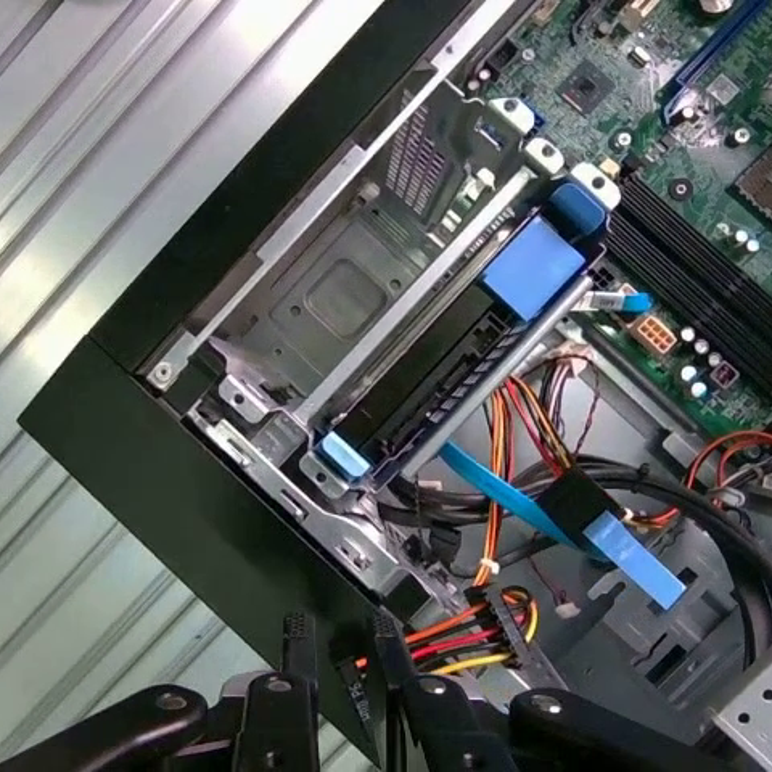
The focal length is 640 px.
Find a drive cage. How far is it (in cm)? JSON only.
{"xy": [344, 290], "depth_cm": 35.3}
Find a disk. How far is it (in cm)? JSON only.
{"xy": [473, 362], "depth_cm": 20.2}
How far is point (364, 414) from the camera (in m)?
0.20
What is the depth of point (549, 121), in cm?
32.8
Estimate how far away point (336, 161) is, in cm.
18.9
